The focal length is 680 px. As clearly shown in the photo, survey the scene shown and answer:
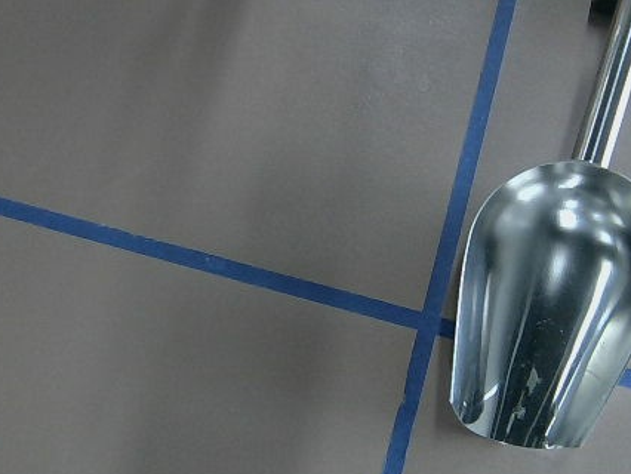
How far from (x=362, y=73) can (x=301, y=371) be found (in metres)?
0.172

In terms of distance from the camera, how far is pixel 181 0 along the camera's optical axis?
0.402 m

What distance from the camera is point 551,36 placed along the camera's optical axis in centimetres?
39.6

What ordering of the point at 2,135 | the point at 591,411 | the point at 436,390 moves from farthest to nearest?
the point at 2,135 → the point at 436,390 → the point at 591,411

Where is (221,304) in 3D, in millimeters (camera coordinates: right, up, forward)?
(-51, -37, 375)

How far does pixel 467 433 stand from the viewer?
14.31 inches

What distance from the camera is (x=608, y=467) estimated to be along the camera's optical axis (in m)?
0.360

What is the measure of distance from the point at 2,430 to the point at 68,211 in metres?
0.122

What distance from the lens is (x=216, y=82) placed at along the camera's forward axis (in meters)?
0.394

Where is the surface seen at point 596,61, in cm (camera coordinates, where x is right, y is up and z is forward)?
(16.2, 10.2, 39.3)

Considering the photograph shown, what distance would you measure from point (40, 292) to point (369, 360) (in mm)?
184

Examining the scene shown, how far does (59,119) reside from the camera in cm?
39.2

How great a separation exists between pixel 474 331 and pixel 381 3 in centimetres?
19.7

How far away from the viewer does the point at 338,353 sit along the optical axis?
1.216 feet

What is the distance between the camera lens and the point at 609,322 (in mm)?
342

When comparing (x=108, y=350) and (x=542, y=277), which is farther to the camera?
(x=108, y=350)

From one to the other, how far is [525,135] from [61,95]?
0.877ft

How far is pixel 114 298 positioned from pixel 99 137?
9.3 cm

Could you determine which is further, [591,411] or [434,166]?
[434,166]

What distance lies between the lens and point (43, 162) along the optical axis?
38.8cm

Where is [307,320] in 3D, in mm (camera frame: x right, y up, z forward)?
(-4, -45, 373)

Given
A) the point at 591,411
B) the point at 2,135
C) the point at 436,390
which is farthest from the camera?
the point at 2,135

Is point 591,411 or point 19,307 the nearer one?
point 591,411
